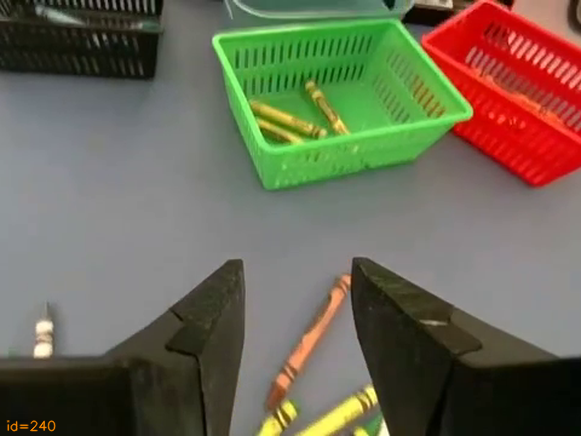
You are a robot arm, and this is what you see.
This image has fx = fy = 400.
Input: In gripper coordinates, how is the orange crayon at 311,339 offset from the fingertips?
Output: 2cm to the right / 9cm down / 9cm forward
